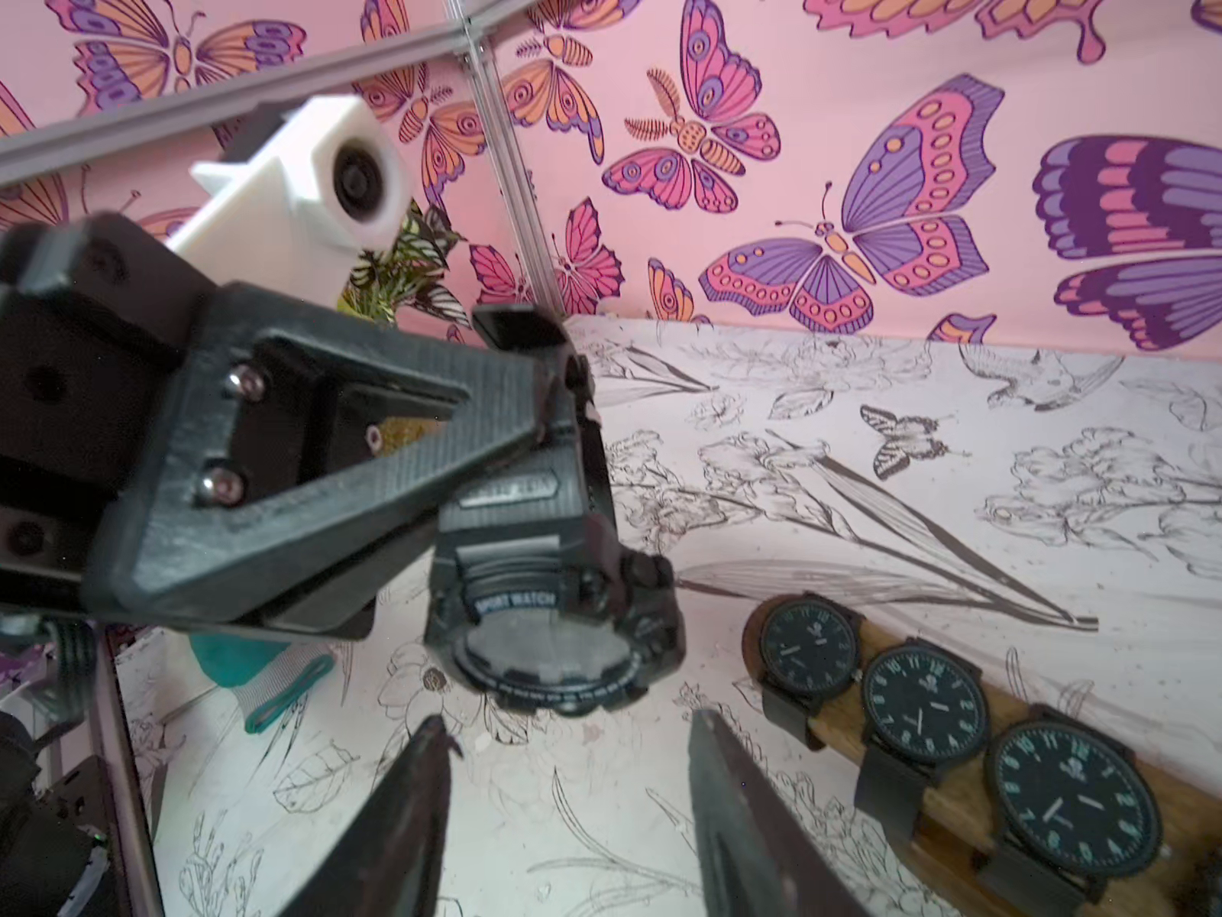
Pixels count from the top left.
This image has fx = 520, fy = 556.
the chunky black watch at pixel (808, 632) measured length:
5.7 cm
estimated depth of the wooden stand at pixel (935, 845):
20.3 cm
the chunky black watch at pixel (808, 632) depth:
22.6 cm
